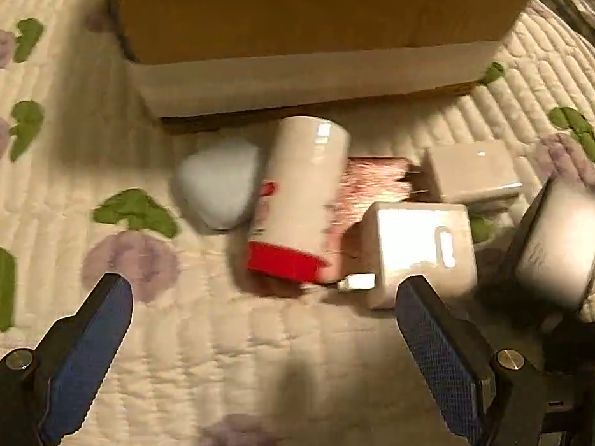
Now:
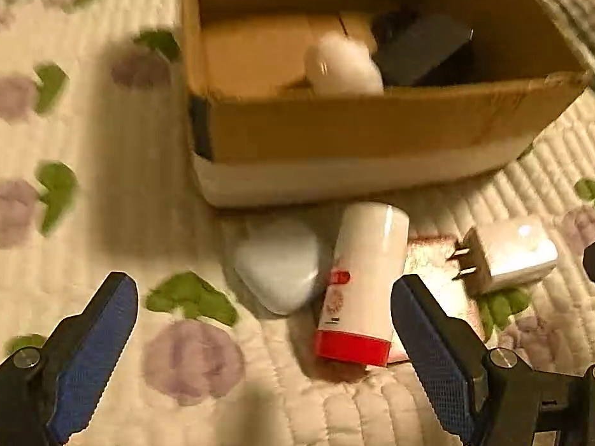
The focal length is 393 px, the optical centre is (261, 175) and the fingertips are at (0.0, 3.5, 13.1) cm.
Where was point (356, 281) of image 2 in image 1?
[284, 193]
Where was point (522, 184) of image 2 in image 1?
[490, 110]
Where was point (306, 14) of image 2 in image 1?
out of view
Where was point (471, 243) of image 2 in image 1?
[424, 165]
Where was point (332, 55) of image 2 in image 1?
out of view
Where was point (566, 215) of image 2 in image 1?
[538, 143]
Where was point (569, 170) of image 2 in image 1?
[543, 97]
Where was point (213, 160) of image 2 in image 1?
[139, 62]
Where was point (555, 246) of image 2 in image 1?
[522, 173]
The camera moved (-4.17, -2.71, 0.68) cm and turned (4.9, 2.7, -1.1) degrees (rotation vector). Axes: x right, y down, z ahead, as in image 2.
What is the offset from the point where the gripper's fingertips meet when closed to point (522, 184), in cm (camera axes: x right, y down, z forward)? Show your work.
In image 1: (490, 110)
Lens distortion: too large to triangulate
Depth ~ 23.5 cm
Right of the camera ~ 18.6 cm
Down from the camera ~ 0.7 cm
From the fingertips = (right, down, depth) - fingertips = (18.6, 0.7, 23.5) - (0.0, 3.5, 13.1) = (18.6, -2.8, 10.4) cm
Is that point where the fingertips would close? no
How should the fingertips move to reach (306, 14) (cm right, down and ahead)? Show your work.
In image 1: out of view, so can't triangulate
Depth ~ 31.4 cm
Right of the camera ~ 3.9 cm
Down from the camera ~ -13.7 cm
From the fingertips = (right, down, depth) - fingertips = (3.9, -13.7, 31.4) - (0.0, 3.5, 13.1) = (3.9, -17.2, 18.3) cm
Is that point where the fingertips would close? no
